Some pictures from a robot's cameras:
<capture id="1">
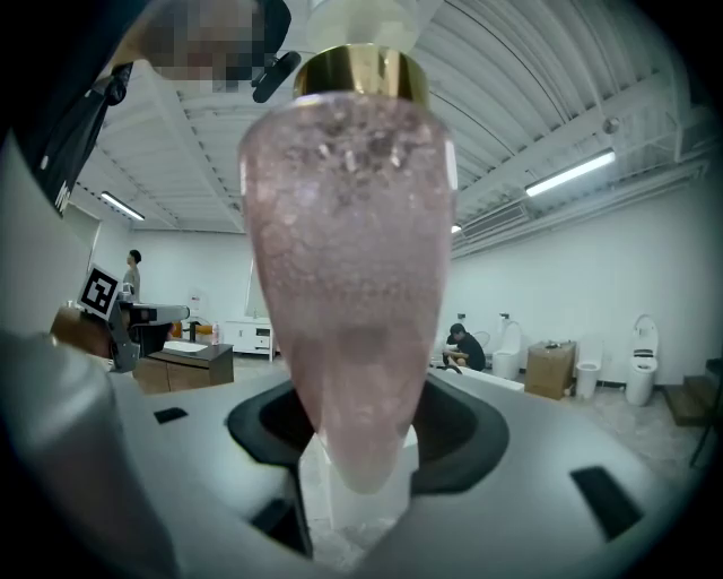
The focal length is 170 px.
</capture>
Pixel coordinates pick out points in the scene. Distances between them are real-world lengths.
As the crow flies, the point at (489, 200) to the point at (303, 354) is 3.29 m.
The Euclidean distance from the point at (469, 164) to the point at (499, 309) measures 2.77 m.
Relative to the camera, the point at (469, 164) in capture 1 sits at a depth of 1.64 m.
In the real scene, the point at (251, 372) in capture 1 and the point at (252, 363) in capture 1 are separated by 0.42 m, point to point.
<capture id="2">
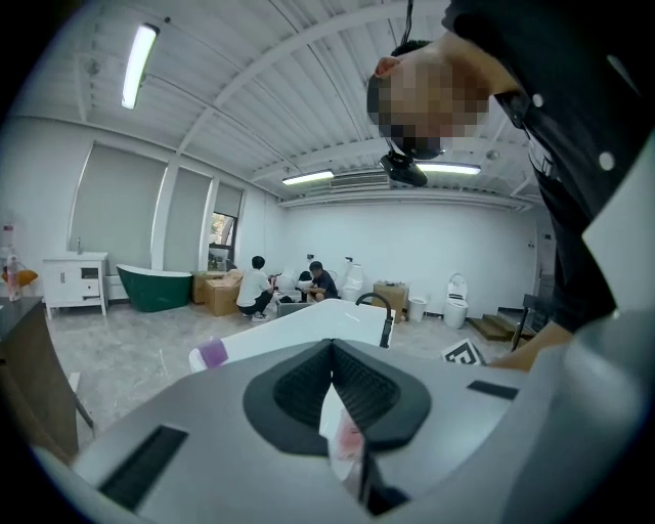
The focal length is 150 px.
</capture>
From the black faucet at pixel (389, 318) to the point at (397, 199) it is 3.23 m.
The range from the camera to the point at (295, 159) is 2.59 m.
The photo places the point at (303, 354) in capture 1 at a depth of 0.09 m.
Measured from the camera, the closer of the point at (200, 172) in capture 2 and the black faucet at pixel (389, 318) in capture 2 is the black faucet at pixel (389, 318) in capture 2.
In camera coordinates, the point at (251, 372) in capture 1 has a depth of 2.33 m.
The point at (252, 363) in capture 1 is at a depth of 2.69 m.
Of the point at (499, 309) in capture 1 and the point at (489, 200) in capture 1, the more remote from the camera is the point at (499, 309) in capture 1.
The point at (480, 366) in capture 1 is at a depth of 2.22 m.
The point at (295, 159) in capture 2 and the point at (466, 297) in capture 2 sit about 4.49 m from each other.
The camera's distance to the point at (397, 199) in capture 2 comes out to 3.17 m.
